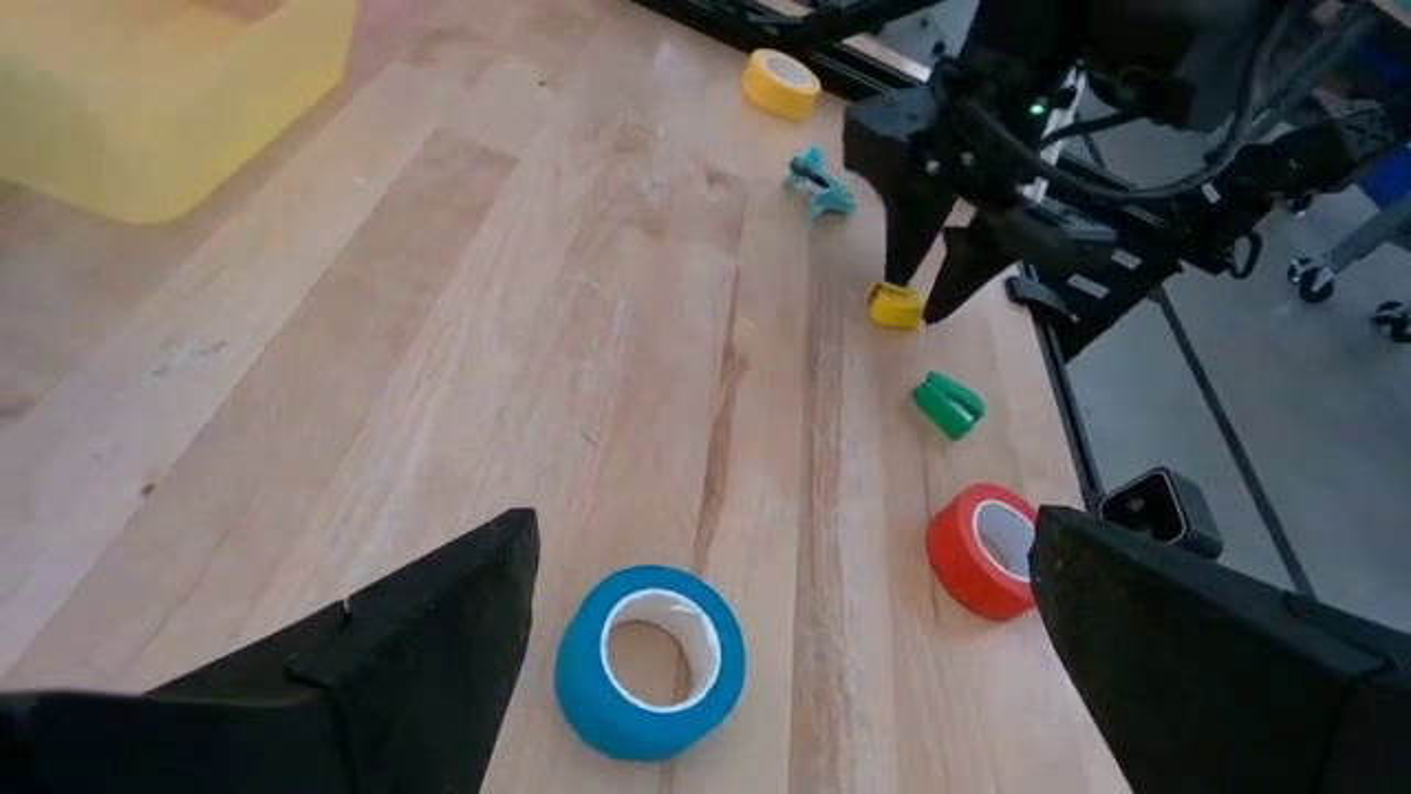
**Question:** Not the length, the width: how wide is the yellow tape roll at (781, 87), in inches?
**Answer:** 2.3

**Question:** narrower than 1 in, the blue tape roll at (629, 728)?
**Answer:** nope

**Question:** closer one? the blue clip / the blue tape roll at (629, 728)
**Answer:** blue tape roll

